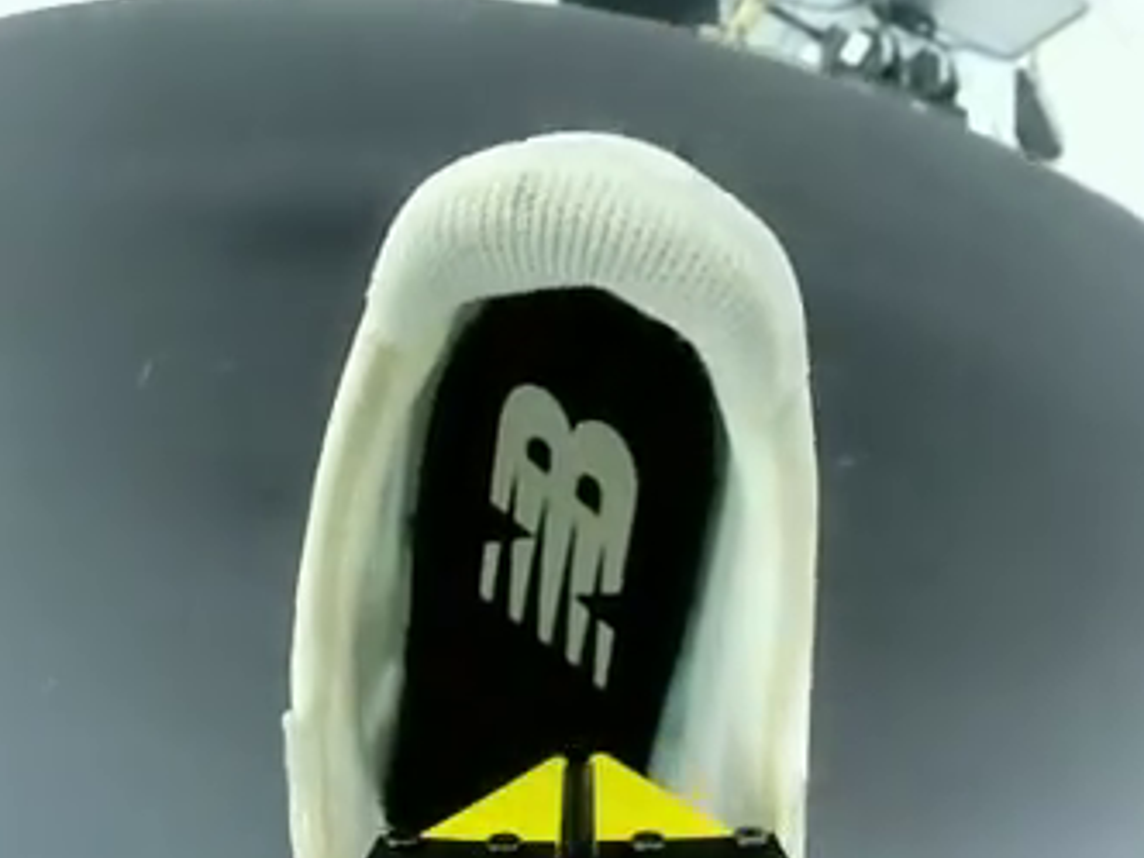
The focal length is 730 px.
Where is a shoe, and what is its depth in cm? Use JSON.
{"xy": [563, 522], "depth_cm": 13.2}
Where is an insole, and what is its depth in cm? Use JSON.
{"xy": [570, 442], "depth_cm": 12.9}
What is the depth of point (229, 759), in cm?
19.0
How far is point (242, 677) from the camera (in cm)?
18.7
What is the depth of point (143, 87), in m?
0.17
